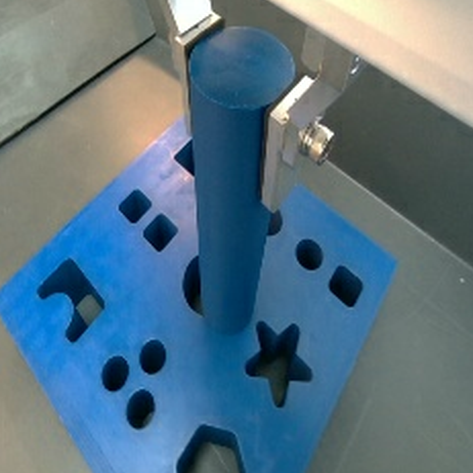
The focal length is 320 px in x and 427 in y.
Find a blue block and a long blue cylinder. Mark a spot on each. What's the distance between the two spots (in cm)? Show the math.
Blue block: at (103, 318), depth ~ 23.8 cm
Long blue cylinder: at (236, 74), depth ~ 11.5 cm
Offset across the image ~ 13.3 cm
Depth offset = 23.8 - 11.5 = 12.3 cm
Straight-line distance = sqrt(offset across the image**2 + depth offset**2) = sqrt(13.3**2 + 12.3**2) = 18.1 cm
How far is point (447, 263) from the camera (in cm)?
31.8
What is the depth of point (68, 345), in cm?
22.8
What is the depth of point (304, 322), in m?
0.237
